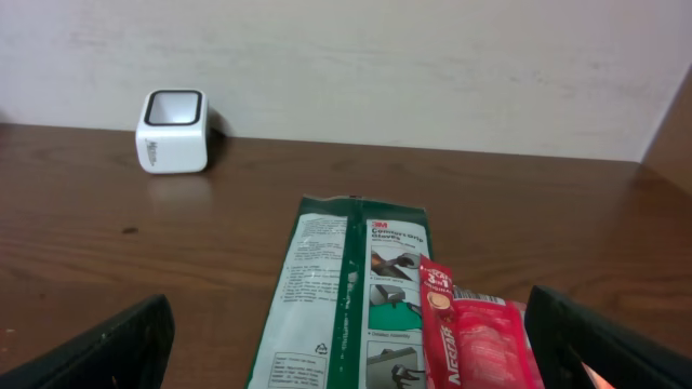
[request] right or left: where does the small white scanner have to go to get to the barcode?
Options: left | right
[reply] right
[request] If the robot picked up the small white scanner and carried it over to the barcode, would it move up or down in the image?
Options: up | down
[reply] down
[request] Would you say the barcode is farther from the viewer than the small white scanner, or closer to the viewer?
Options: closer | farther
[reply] closer
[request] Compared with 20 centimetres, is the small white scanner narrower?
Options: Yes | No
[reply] Yes
